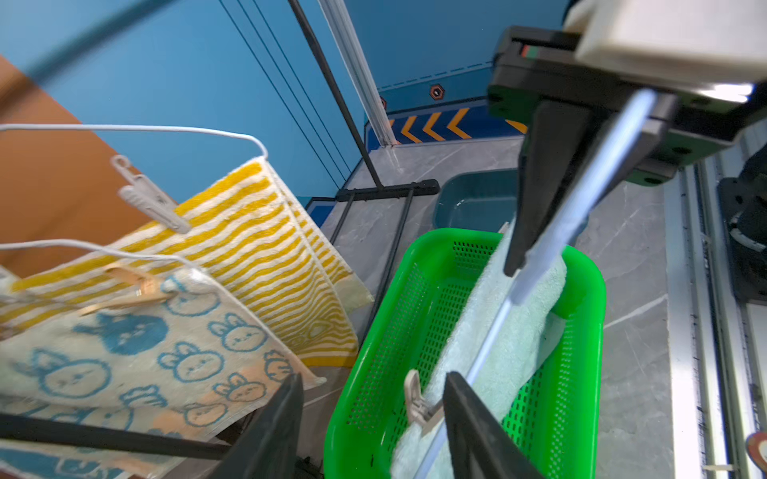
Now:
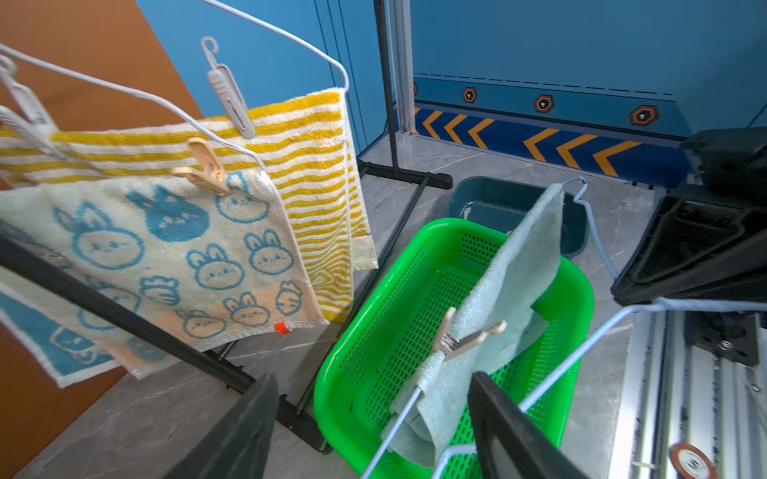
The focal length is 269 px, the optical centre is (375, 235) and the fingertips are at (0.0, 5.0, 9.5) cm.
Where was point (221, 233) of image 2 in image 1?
[184, 330]
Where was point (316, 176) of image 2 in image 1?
[267, 243]
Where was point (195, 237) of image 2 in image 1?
[159, 342]
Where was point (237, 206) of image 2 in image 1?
[187, 302]
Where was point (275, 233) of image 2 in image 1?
[236, 315]
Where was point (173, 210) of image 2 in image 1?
[126, 326]
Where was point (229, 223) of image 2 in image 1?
[187, 319]
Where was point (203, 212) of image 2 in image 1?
[156, 318]
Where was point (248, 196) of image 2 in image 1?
[191, 293]
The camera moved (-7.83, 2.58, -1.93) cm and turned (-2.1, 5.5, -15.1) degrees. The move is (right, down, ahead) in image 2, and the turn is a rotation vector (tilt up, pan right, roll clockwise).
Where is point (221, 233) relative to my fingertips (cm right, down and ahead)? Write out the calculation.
Same point in image 1: (184, 330)
Lens distortion: small
With the camera's turn undone = (184, 330) rotated by (2.1, -5.5, 15.1) degrees = (126, 266)
Parallax in x = 126 - 221 = -95 px
Pixels from centre = 126 - 375 = -249 px
Depth = (focal length * move right - pixels from centre * move ahead) / parallax = (269 * (-7.83) - (-249) * (-1.93)) / (-95) = (-2106.27 - 480.57) / (-95) = -2586.84 / (-95) = 27.2 cm
Right of the camera = (x - centre x) * depth / focal length = (221 - 375) * 27.2 / 269 = -15.6 cm
Down from the camera = (y - centre y) * depth / focal length = (233 - 235) * 27.2 / 269 = -0.2 cm
Offset = (right, down, depth) - fingertips = (-15.6, -0.2, 27.2) - (0.0, 5.0, 9.5) = (-15.6, -5.2, 17.7) cm
Would closing now pinch that exact spot? no
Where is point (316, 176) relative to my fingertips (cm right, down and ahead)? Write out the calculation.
Same point in image 1: (267, 243)
Lens distortion: small
With the camera's turn undone = (267, 243) rotated by (2.1, -5.5, 15.1) degrees = (239, 200)
Parallax in x = 239 - 316 = -77 px
Pixels from centre = 239 - 375 = -136 px
Depth = (focal length * move right - pixels from centre * move ahead) / parallax = (269 * (-7.83) - (-136) * (-1.93)) / (-77) = (-2106.27 - 262.48) / (-77) = -2368.75 / (-77) = 30.8 cm
Right of the camera ≈ -6.8 cm
Down from the camera ≈ -6.3 cm
Offset = (right, down, depth) - fingertips = (-6.8, -6.3, 30.8) - (0.0, 5.0, 9.5) = (-6.8, -11.3, 21.3) cm
Would closing now pinch that exact spot? no
